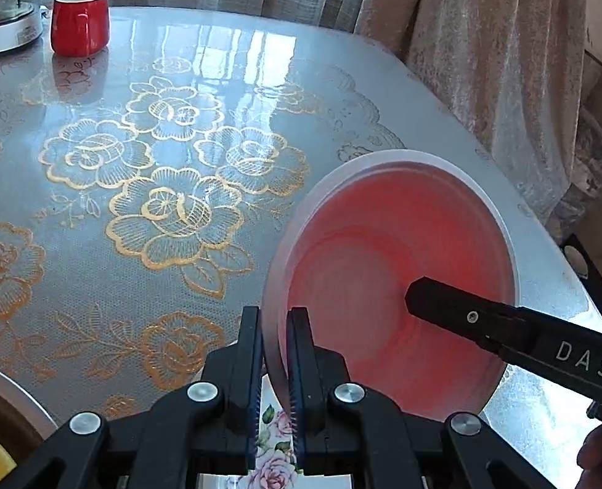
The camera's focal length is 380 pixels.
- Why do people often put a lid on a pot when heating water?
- A lid keeps heat and steam in, so the water boils sooner.
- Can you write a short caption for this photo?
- A black gripper holds a pink container by its rim over a table with a gold floral cloth.
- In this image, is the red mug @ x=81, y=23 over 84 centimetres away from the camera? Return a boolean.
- False
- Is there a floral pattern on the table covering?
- Yes, the table covering has gold flowers on it.
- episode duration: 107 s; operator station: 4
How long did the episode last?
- The episode lasted 107 seconds.
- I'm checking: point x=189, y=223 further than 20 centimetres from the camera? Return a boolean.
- True
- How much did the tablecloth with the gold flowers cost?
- I can't tell what the tablecloth cost from the photo.
